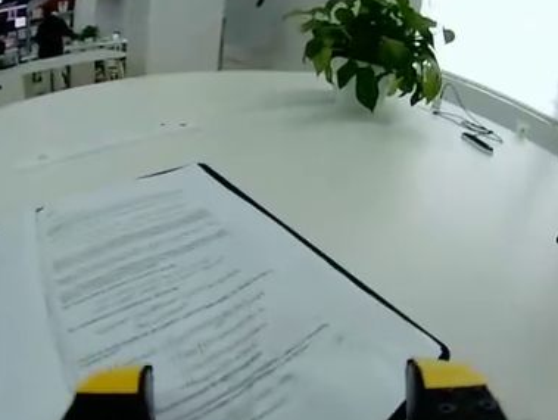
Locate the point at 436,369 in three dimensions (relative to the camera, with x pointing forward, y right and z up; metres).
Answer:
(0.086, 0.054, -0.054)

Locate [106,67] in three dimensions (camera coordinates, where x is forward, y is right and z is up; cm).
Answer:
(368.9, -250.9, 211.6)

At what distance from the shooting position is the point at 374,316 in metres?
0.181

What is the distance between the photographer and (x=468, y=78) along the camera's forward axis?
5.838 ft

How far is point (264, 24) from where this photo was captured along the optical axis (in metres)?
2.820

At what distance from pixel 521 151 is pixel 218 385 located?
1.231 meters

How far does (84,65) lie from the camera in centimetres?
352.9

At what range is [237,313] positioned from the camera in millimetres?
172

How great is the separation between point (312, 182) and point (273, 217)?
3.68 inches

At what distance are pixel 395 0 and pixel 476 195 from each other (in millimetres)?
552

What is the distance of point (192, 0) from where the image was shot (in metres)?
2.218

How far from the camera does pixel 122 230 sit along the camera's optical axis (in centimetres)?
22.1

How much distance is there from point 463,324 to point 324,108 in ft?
2.004

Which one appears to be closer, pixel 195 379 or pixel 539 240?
pixel 195 379

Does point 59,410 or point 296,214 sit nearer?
point 59,410

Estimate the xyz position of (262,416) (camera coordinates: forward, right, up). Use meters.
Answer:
(0.120, -0.008, -0.095)

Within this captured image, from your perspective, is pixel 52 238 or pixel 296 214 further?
pixel 296 214

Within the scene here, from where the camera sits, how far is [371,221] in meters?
0.298

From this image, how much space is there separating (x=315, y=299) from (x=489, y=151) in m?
0.744

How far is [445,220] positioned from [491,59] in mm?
2116

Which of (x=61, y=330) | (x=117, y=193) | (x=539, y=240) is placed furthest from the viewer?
(x=539, y=240)

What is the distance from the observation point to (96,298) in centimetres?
16.2

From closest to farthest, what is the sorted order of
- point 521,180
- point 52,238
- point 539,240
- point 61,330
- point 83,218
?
point 61,330
point 52,238
point 83,218
point 539,240
point 521,180
